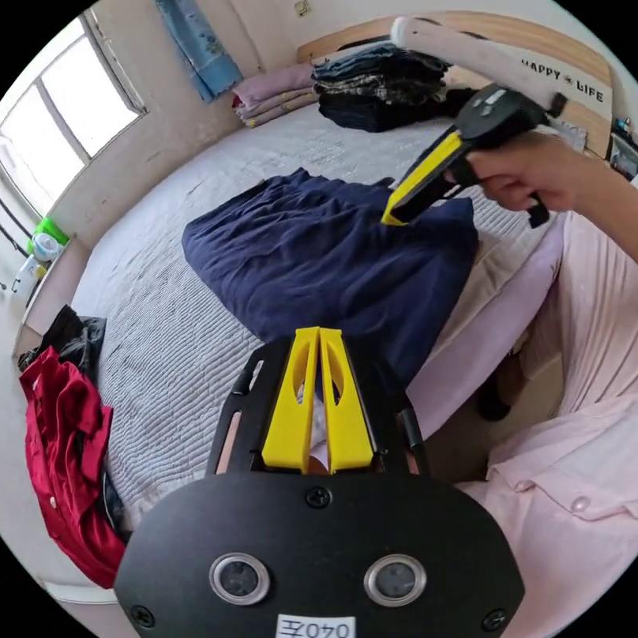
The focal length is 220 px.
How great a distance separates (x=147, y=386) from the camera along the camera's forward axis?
0.958ft

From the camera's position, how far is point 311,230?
0.276m

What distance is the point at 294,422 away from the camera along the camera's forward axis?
0.232 feet

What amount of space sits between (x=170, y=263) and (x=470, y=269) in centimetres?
61.0

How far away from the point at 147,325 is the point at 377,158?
62.8 centimetres

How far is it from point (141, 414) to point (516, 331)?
535 mm

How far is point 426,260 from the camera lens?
0.702ft

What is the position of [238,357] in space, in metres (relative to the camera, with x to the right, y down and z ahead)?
(-0.101, 0.048, 0.266)

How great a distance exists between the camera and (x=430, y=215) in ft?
0.782

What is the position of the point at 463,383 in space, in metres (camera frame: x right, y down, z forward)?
(0.147, 0.065, 0.192)

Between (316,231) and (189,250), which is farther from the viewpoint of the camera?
(189,250)

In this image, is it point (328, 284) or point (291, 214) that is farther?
point (291, 214)

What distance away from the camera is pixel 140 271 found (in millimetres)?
541

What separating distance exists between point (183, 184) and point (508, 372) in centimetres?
157.6

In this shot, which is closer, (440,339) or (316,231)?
(440,339)

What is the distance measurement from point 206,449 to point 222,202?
2.034 ft

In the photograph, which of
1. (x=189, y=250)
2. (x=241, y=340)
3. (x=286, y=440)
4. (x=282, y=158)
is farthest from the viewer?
(x=282, y=158)

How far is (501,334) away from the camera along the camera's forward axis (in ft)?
0.647

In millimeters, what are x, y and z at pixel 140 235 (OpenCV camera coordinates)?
(-786, -368, 756)

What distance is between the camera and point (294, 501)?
0.143 ft

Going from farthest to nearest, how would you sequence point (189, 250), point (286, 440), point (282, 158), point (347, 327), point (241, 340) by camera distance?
point (282, 158) → point (189, 250) → point (241, 340) → point (347, 327) → point (286, 440)

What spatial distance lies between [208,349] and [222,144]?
5.489ft

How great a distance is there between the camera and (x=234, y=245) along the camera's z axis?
0.305 meters
